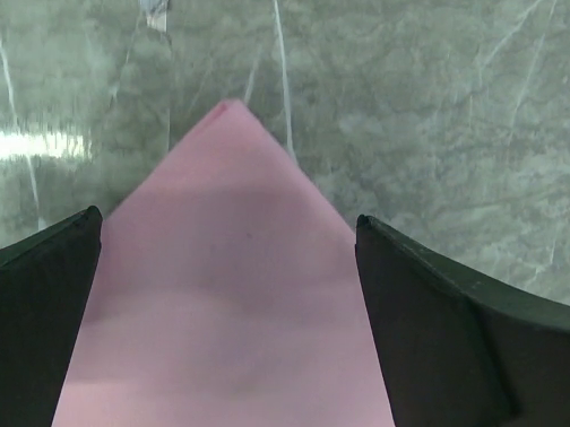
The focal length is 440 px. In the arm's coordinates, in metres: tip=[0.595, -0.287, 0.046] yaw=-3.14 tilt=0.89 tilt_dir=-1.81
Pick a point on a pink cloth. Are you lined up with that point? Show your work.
Pink cloth: at (225, 330)
Spot straight below the gripper: (213, 213)
Gap right in the picture ≈ 0.007 m
Gap up in the picture ≈ -0.047 m
Picture right, in the arm's axes = (cos(yaw), sin(yaw)) = (cos(-3.14), sin(-3.14)) = (-1.000, -0.002)
Picture up, in the arm's axes = (-sin(yaw), cos(yaw)) = (0.002, -1.000)
Move = gap right × picture right + gap up × picture up = 0.007 × (-1.000, -0.002) + (-0.047) × (0.002, -1.000) = (-0.007, 0.047) m
Target = tip + move = (0.595, -0.287) + (-0.007, 0.047) = (0.588, -0.240) m
Length of the move = √((-0.007)² + 0.047²) = 0.048 m
Lined up (within 0.02 m)? 0.048 ≥ 0.02, so no
